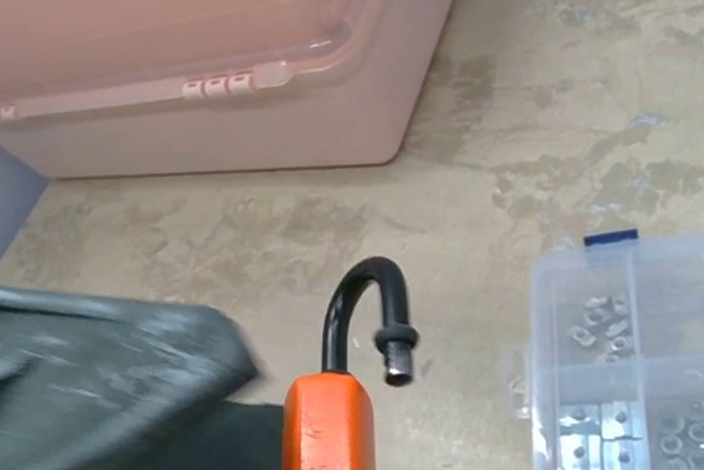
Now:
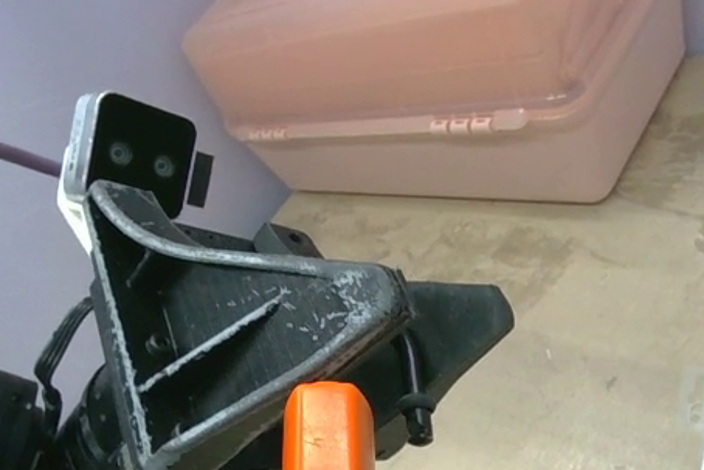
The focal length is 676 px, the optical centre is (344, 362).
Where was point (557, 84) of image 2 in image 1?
[318, 29]
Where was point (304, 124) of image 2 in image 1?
[36, 99]
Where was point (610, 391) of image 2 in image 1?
[426, 378]
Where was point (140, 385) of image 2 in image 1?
moved
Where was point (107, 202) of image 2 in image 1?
moved
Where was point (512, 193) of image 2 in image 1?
[293, 160]
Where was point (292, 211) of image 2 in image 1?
[51, 204]
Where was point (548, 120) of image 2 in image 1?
[314, 72]
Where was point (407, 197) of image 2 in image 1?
[180, 175]
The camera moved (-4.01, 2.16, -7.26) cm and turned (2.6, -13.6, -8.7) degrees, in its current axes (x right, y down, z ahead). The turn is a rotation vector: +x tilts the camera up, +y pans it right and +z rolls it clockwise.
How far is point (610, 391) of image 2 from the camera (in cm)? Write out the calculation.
Same point in image 1: (426, 378)
Lens distortion: small
Without the rotation = (426, 378) rotated by (-2.6, 13.6, 8.7) degrees = (591, 436)
Disparity in y = 436 - 391 = 45 px
Pixels from centre = 436 - 362 = 74 px
Depth = (focal length · move down - pixels from centre · move ahead) / disparity = (676 · 2.16 - 74 · (-7.26)) / 45 = (1460.16 - (-537.24)) / 45 = 1997.4 / 45 = 44.4 cm
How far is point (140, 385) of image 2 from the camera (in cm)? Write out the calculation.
Same point in image 1: it moved, so can't triangulate
Depth by eye ≈ 18.3 cm
